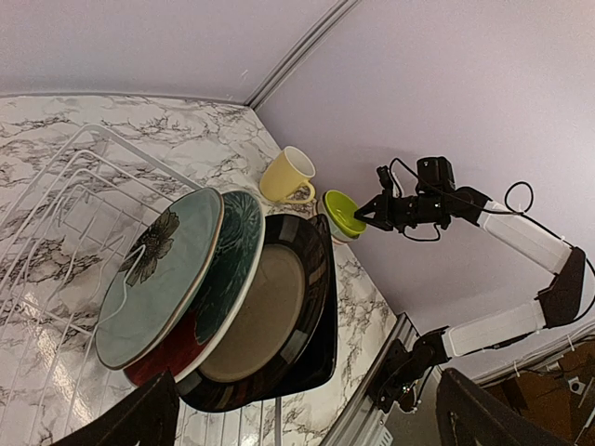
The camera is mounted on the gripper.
- Horizontal and vertical move so the jaws point at the black plate at pixel [203, 394]?
- 0.094m left, 0.158m down
- In which lateral direction, left or right, does the rack at pixel [69, 231] sit relative to the gripper?
- left
